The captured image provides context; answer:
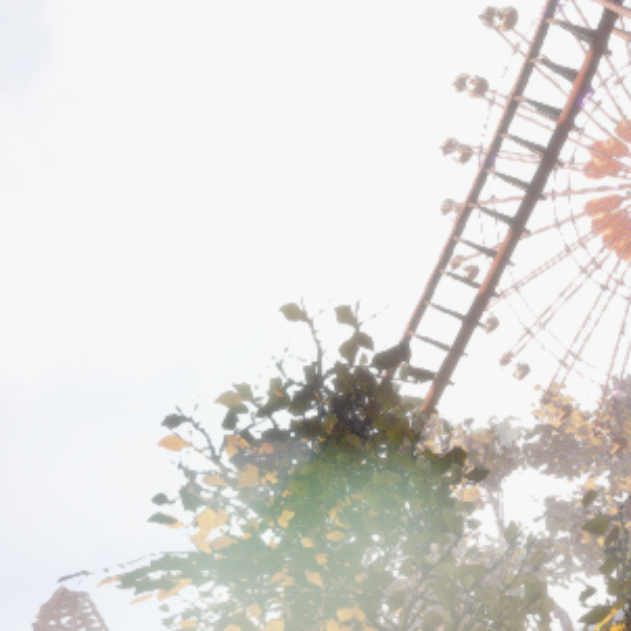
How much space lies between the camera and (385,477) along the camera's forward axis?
15.3 ft

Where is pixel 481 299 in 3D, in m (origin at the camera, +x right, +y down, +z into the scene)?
(4.21, -0.16, 18.69)

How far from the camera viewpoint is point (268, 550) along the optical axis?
4.67 meters

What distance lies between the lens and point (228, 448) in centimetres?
529

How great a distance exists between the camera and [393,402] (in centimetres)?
557

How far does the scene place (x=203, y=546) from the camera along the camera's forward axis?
5.36m

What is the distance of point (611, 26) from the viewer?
1807 cm

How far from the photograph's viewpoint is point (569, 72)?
59.9 ft

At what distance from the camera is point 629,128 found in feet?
179

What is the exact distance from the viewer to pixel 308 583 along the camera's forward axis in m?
4.61
